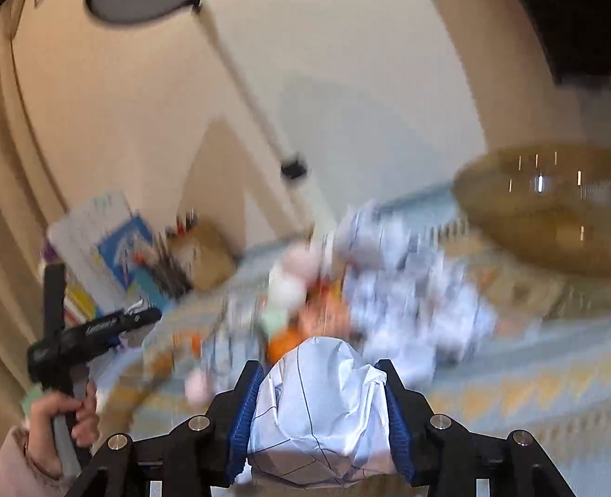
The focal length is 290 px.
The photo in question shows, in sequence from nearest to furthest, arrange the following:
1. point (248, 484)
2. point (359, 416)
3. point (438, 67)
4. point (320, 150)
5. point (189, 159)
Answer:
point (359, 416), point (248, 484), point (438, 67), point (320, 150), point (189, 159)

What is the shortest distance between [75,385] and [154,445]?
23.2 centimetres

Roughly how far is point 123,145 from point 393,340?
24.33 inches

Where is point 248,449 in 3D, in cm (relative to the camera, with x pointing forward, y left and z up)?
(7.3, 1.9, -6.2)

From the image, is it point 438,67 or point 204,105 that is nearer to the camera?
point 438,67

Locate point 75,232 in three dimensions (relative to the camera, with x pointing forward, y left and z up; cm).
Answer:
(44.8, 46.5, 5.3)

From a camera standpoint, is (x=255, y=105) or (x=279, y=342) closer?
(x=279, y=342)

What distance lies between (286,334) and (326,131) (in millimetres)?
294

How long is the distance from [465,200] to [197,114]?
0.426 metres

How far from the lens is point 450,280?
17.8 centimetres

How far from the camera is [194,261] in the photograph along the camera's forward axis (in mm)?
476

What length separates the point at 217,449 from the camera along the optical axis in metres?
0.061

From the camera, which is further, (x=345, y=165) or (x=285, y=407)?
(x=345, y=165)

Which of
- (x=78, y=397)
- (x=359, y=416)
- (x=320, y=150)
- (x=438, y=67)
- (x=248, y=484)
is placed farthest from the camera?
(x=320, y=150)

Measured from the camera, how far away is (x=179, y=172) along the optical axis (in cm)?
49.7

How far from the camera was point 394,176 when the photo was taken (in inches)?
15.90

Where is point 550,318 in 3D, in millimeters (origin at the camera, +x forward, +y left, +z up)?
(150, -181, -43)

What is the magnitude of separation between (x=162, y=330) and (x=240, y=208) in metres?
0.265

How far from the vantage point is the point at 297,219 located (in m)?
0.487

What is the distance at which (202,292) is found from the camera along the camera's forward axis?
1.663 feet

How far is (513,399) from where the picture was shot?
0.121 metres

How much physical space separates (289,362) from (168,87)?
521 mm

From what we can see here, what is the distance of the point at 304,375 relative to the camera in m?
0.089
